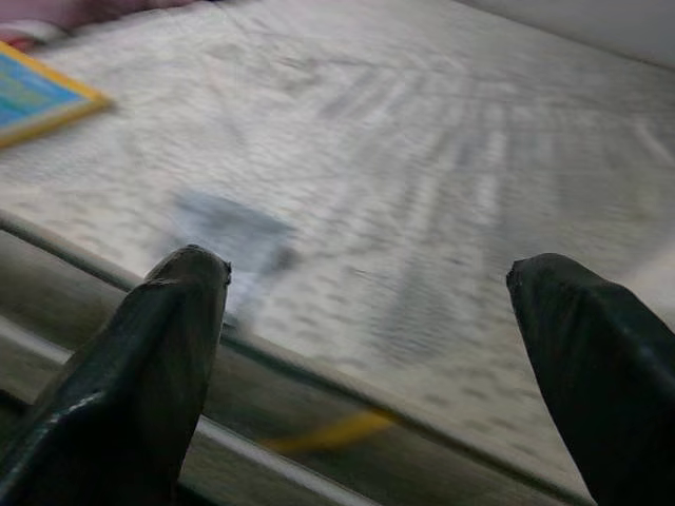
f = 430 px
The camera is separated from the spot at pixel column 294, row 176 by 39.0 centimetres.
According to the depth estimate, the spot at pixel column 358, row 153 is 44.6 centimetres from the camera.
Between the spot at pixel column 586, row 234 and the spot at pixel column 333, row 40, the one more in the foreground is the spot at pixel column 586, row 234.
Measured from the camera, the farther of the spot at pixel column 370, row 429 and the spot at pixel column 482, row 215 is the spot at pixel column 482, row 215.
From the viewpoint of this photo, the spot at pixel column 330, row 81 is 57.5 centimetres away.
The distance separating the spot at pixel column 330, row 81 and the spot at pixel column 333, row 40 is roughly 18.8 centimetres.
